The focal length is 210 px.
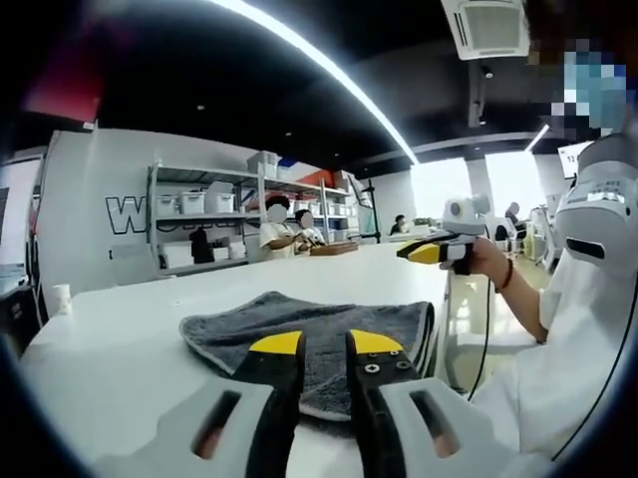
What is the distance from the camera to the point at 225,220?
287.1 centimetres

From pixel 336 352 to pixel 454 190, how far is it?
235.01 inches

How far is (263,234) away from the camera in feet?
6.144

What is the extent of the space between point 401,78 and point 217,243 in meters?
3.580

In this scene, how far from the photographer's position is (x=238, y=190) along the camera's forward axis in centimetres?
310.5

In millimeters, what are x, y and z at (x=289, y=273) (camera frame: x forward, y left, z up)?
(892, 142, -148)

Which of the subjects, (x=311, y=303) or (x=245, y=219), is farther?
(x=245, y=219)

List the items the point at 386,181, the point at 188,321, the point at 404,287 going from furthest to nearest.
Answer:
the point at 386,181 > the point at 404,287 > the point at 188,321

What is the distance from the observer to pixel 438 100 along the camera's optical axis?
2.606 m

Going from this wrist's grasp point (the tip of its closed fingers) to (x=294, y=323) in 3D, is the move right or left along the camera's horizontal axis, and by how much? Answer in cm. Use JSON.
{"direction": "left", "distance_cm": 3.9}

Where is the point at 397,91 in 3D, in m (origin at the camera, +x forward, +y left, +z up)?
(2.479, -1.140, 2.254)

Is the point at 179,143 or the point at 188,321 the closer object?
the point at 188,321

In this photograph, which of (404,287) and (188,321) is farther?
(404,287)

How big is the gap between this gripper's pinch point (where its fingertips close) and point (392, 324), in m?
0.183

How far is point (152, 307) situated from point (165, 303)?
2.02 inches

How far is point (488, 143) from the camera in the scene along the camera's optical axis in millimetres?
3769

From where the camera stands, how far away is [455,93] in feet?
7.590

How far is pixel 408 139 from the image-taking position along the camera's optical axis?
13.652 ft

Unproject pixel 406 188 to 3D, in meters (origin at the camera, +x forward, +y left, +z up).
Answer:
(5.414, -2.326, 1.395)

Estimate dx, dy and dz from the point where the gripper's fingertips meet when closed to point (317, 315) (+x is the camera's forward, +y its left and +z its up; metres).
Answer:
(0.207, 0.006, -0.075)

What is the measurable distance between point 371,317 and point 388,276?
37.9 centimetres

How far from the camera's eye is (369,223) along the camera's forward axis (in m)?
2.449

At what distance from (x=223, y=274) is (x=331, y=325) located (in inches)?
35.64

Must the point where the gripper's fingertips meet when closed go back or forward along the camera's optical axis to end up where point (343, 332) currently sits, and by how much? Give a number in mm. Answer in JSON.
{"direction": "forward", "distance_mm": 123}

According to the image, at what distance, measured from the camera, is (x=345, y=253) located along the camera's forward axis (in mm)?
1499

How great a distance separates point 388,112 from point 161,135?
3665 mm

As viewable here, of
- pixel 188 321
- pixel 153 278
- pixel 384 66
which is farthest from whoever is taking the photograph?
pixel 384 66
